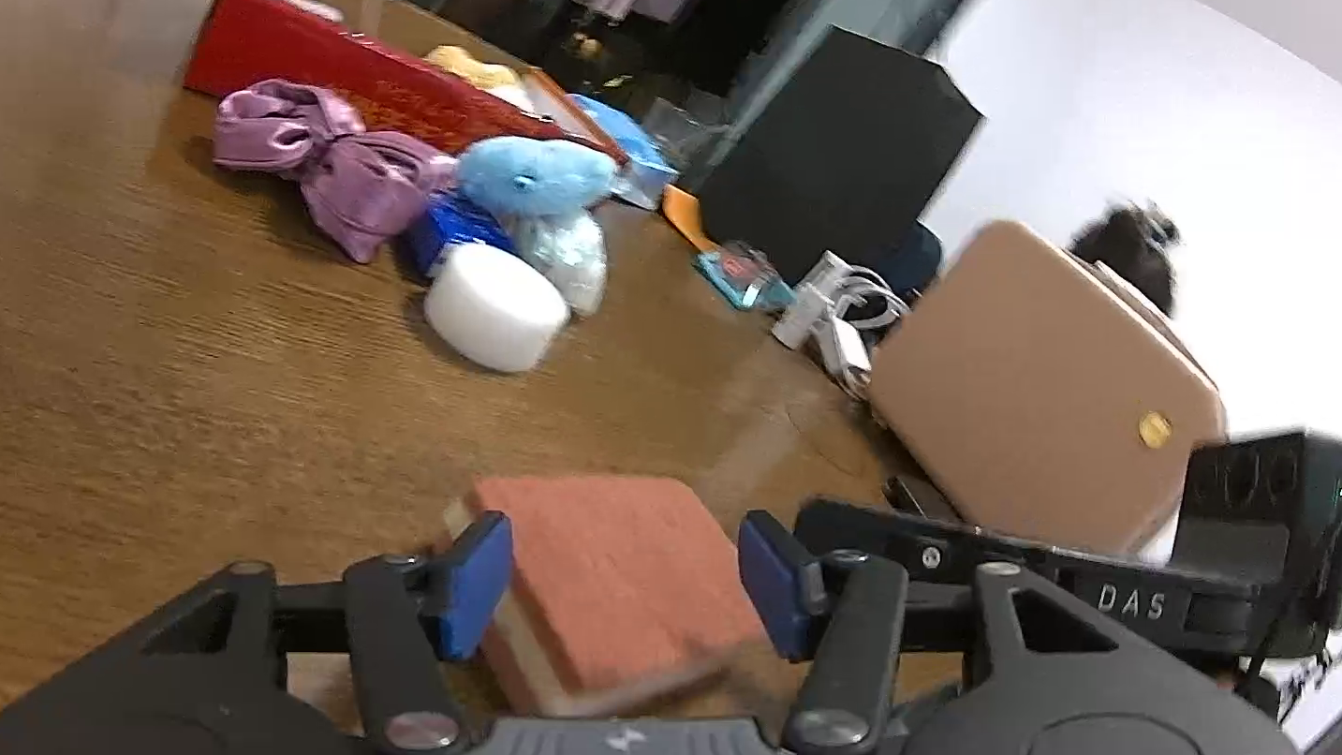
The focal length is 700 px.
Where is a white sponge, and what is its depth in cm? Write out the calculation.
Pixel: (489, 302)
Edge pixels: (439, 272), (548, 345)
Size in pixels = √((548 − 439)² + (345 − 272)²) = 131 px
Physical size ≈ 5.7 cm
Depth = focal length × physical size ÷ size in pixels = 700 × 5.7 ÷ 131 = 30.5 cm
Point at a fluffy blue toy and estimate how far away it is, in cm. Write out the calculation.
Pixel: (509, 175)
Edge pixels: (536, 140), (536, 216)
Size in pixels = 216 − 140 = 76 px
Physical size ≈ 4.0 cm
Depth = focal length × physical size ÷ size in pixels = 700 × 4.0 ÷ 76 = 36.8 cm
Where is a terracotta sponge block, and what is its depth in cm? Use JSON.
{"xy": [624, 606], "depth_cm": 17.3}
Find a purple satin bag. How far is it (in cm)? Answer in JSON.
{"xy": [363, 184], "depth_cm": 27.7}
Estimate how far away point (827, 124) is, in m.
0.76
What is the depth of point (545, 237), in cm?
36.1
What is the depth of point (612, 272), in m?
0.51
